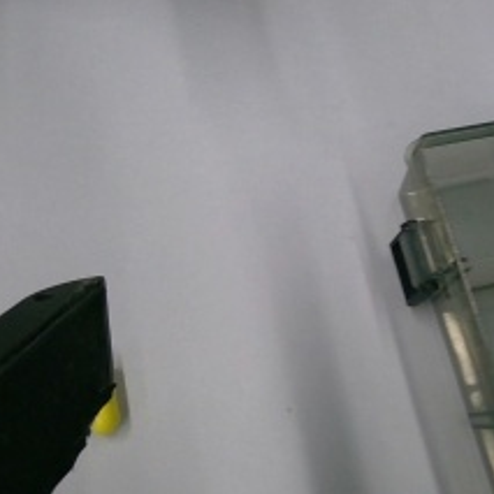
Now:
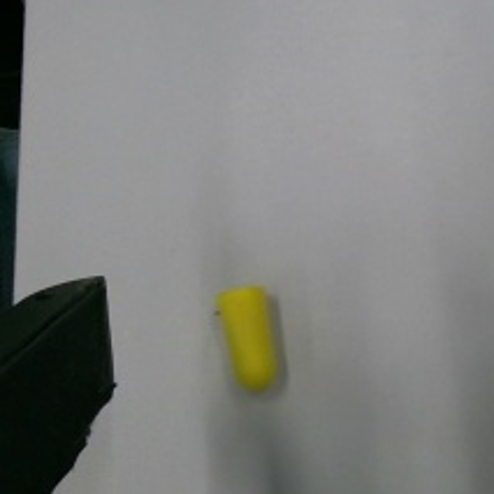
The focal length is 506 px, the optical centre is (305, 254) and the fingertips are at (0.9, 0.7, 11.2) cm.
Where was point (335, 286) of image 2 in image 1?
[162, 356]
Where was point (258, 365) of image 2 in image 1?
[108, 418]
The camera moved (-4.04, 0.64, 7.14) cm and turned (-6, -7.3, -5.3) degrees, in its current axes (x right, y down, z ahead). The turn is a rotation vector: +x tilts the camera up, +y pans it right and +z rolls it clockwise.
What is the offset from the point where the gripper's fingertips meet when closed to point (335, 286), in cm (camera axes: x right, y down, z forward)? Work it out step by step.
In image 1: (162, 356)
Lens distortion: small
With the camera's turn undone = (162, 356) rotated by (6, 7.3, 5.3) degrees = (225, 290)
Shift in x = 225 - 335 = -110 px
Pixels from centre = 225 - 305 = -80 px
Depth = (focal length * move right - pixels from centre * move ahead) / shift = (506 * (-4.04) - (-80) * 7.14) / (-110) = (-2044.24 - (-571.2)) / (-110) = -1473.04 / (-110) = 13.4 cm
Right of the camera = (x - centre x) * depth / focal length = (335 - 305) * 13.4 / 506 = 0.8 cm
Down from the camera = (y - centre y) * depth / focal length = (286 - 254) * 13.4 / 506 = 0.8 cm
From the fingertips = (right, down, depth) - fingertips = (0.8, 0.8, 13.4) - (0.9, 0.7, 11.2) = (-0.1, 0.1, 2.2) cm
If I closed now, would that point be between the fingertips? no
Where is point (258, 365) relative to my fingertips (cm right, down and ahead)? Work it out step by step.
In image 1: (108, 418)
Lens distortion: small
With the camera's turn undone = (108, 418) rotated by (6, 7.3, 5.3) degrees = (172, 341)
Shift in x = 172 - 258 = -86 px
Pixels from centre = 172 - 305 = -133 px
Depth = (focal length * move right - pixels from centre * move ahead) / shift = (506 * (-4.04) - (-133) * 7.14) / (-86) = (-2044.24 - (-949.62)) / (-86) = -1094.62 / (-86) = 12.7 cm
Right of the camera = (x - centre x) * depth / focal length = (258 - 305) * 12.7 / 506 = -1.2 cm
Down from the camera = (y - centre y) * depth / focal length = (365 - 254) * 12.7 / 506 = 2.8 cm
From the fingertips = (right, down, depth) - fingertips = (-1.2, 2.8, 12.7) - (0.9, 0.7, 11.2) = (-2.1, 2.1, 1.5) cm
If I closed now, would that point be between the fingertips? no
